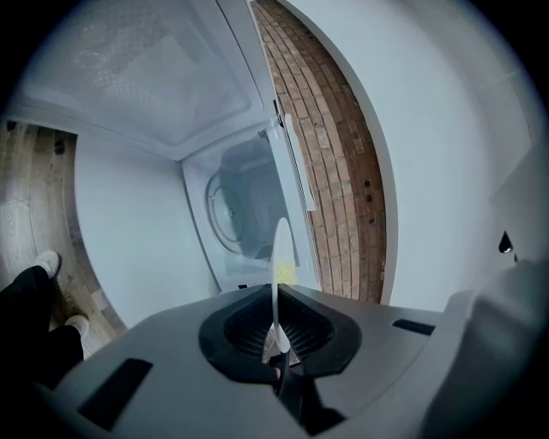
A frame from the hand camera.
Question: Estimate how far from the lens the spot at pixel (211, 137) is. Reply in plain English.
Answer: Roughly 0.216 m.

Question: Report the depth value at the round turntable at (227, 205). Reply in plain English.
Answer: Somewhere near 0.369 m.

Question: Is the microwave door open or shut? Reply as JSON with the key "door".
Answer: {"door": "open"}

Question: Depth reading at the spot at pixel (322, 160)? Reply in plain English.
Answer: The depth is 0.575 m.

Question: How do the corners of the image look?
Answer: The corners are dark because of the wide fisheye view.

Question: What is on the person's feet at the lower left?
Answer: White shoes

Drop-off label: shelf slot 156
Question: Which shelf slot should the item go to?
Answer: Shelf slot 156

